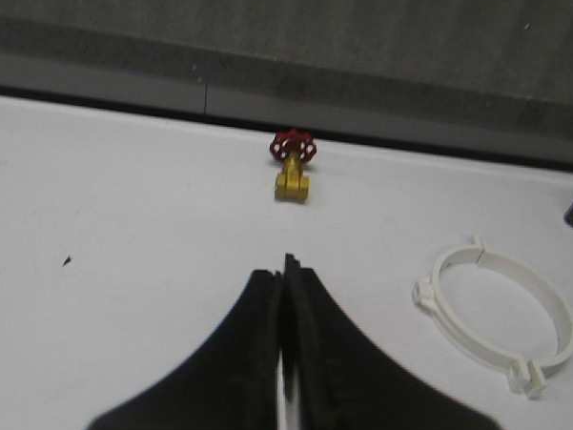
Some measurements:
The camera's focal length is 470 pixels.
Is distance camera to point (408, 402) smaller than 2.9 cm? Answer: No
Is distance camera to point (8, 215) smaller than 73 cm? Answer: Yes
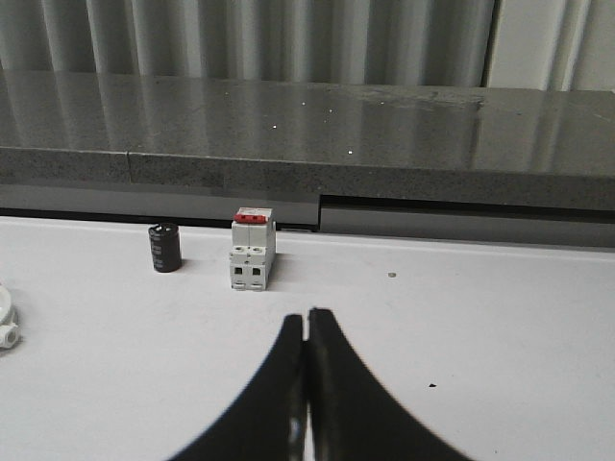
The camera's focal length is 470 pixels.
Is distance camera to point (45, 189) smaller than 100 cm? Answer: Yes
Is distance camera to point (578, 14) smaller than 40 cm? Answer: No
